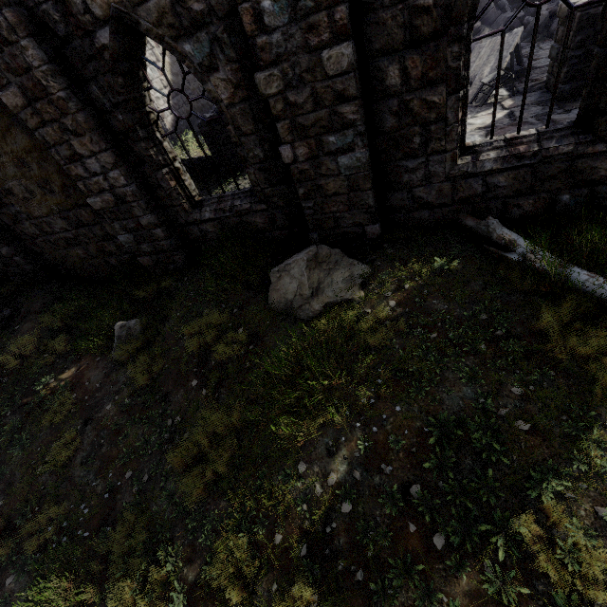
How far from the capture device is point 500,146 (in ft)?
15.5

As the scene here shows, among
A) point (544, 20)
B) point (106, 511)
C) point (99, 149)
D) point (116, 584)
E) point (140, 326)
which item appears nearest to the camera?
point (116, 584)

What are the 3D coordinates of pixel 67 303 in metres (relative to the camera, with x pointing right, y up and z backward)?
(-6.55, -0.01, -8.43)

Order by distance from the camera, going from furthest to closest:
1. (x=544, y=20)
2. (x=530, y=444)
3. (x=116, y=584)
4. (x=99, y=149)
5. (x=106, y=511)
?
1. (x=544, y=20)
2. (x=99, y=149)
3. (x=106, y=511)
4. (x=116, y=584)
5. (x=530, y=444)

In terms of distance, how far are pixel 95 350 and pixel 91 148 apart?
4183mm

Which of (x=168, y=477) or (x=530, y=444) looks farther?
(x=168, y=477)

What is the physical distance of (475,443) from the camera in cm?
311

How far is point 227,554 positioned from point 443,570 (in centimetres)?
219

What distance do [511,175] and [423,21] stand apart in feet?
8.41

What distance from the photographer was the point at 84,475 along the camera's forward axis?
16.7ft

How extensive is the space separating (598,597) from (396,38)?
233 inches

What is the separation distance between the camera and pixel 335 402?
12.5 feet

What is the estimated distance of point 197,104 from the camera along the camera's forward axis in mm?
16641

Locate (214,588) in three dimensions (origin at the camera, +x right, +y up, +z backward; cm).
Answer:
(-97, -311, -331)

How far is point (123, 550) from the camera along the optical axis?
13.1 feet

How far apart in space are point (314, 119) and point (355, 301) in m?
2.81

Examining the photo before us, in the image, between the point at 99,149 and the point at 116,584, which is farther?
the point at 99,149

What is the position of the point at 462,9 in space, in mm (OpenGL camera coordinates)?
(1906, 3521, -3641)

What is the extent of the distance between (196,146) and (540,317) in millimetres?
15427

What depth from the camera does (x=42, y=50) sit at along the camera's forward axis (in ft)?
15.5

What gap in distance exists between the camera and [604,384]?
3096 mm

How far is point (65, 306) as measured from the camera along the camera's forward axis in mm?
8273

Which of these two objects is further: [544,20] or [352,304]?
[544,20]
